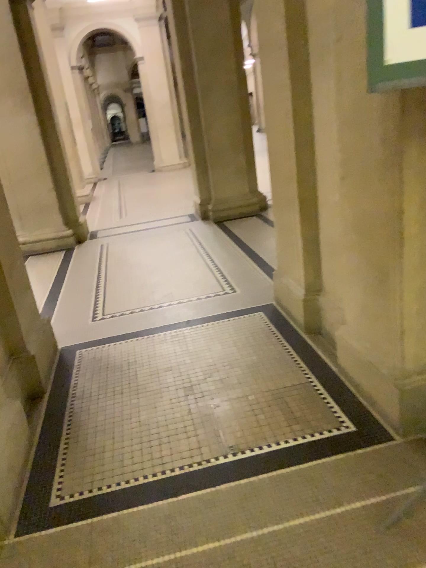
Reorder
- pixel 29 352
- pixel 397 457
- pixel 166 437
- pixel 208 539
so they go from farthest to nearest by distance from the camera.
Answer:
pixel 29 352 → pixel 166 437 → pixel 397 457 → pixel 208 539

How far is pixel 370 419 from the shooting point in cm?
216

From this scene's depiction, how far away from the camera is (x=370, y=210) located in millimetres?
1963

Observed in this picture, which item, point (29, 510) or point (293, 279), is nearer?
point (29, 510)

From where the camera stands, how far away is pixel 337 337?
264cm

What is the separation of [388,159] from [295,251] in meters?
1.39

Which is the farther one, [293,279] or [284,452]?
[293,279]

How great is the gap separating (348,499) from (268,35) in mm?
2465

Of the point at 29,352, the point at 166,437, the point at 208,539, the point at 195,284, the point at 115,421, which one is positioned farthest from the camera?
the point at 195,284

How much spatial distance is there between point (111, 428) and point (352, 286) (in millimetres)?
1396

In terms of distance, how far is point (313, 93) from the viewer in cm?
252

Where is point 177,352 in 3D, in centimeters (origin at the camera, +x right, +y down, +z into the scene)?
(-22, 49, 306)

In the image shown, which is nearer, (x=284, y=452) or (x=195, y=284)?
(x=284, y=452)

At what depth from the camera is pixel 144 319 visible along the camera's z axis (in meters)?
3.64

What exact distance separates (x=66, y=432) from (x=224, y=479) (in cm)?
91

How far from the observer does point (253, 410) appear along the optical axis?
236 cm

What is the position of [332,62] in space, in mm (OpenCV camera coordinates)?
(550, -982, 2141)

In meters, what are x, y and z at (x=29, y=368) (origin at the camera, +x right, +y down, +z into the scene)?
(-1.07, 0.53, 2.74)

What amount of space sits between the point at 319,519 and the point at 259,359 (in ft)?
3.97

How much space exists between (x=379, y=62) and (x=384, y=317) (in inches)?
42.8

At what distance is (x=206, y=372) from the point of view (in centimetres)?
277

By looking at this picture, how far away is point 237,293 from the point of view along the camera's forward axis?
12.8 feet

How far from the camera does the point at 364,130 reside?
6.22ft
